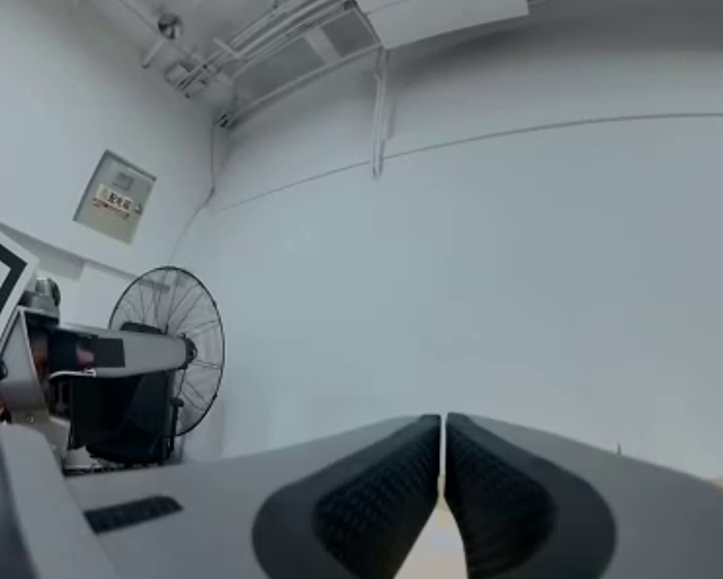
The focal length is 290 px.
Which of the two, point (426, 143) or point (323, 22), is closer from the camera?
point (426, 143)

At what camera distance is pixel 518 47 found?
1170 millimetres

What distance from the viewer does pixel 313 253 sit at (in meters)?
1.553

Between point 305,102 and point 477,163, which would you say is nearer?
point 477,163

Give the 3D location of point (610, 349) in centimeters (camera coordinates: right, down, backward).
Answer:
(75.6, 20.4, -70.0)

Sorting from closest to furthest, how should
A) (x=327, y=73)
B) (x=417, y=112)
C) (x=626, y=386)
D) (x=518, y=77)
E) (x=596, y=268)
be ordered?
(x=626, y=386), (x=596, y=268), (x=518, y=77), (x=417, y=112), (x=327, y=73)

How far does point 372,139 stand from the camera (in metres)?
1.550

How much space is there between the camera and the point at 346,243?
1.436 meters

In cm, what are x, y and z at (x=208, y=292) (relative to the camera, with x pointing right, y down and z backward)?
(-69.3, 1.9, -132.9)

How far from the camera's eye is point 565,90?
0.965m

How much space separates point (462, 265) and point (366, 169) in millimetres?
789

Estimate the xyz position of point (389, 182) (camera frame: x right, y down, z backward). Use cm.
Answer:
(12.4, -51.8, -138.5)

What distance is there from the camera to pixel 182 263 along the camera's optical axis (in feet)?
7.728

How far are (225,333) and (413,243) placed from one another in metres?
1.312

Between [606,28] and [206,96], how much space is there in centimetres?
302.5

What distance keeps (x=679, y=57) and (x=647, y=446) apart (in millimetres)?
1766

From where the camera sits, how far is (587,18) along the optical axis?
3.148 feet

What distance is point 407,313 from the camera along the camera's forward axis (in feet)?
3.781

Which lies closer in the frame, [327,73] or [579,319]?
[579,319]

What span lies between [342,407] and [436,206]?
36.95 inches

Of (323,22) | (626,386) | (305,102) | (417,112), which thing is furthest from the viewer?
(305,102)

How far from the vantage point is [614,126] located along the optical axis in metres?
0.808

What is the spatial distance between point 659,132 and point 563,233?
646 millimetres
